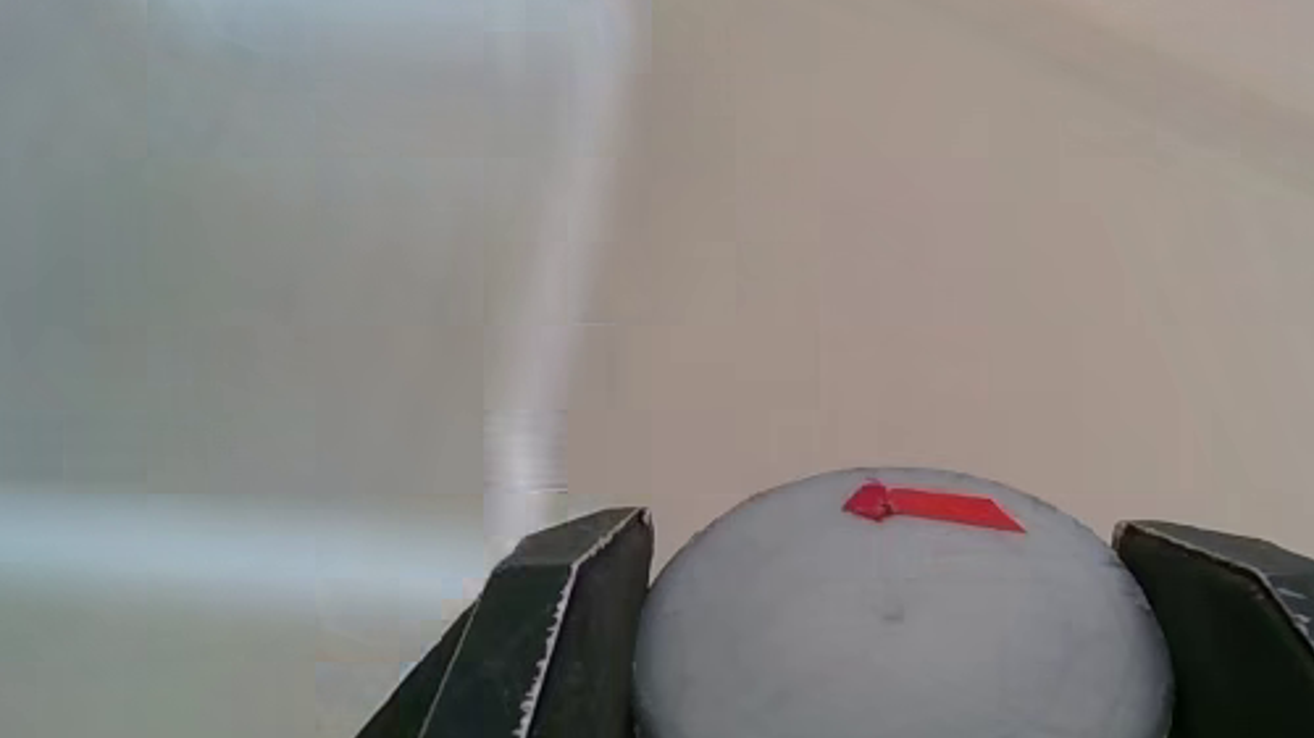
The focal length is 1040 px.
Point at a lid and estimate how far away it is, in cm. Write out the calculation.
Position in the image: (900, 689)
Endpoints: (637, 699), (1170, 699)
Size in pixels = 1170 - 637 = 533 px
Actual size ~ 4.3 cm
Depth = focal length * actual size / size in pixels = 1040 * 4.3 / 533 = 8.4 cm
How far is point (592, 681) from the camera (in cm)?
7.4
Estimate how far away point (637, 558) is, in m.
0.093
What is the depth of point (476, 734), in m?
0.062
